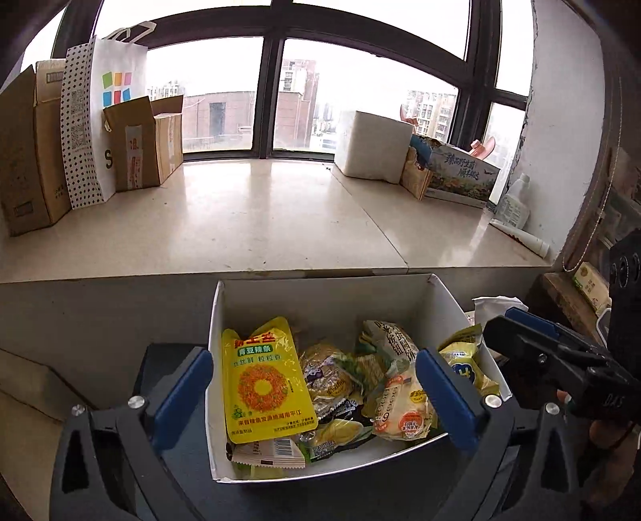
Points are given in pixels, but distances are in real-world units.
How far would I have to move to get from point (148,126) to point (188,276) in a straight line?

38.9 cm

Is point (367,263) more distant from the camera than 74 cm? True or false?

false

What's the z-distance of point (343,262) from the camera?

30.3 cm

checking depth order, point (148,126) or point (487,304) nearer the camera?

point (487,304)

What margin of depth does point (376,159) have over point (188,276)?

32.7 cm

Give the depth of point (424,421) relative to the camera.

18.1 cm

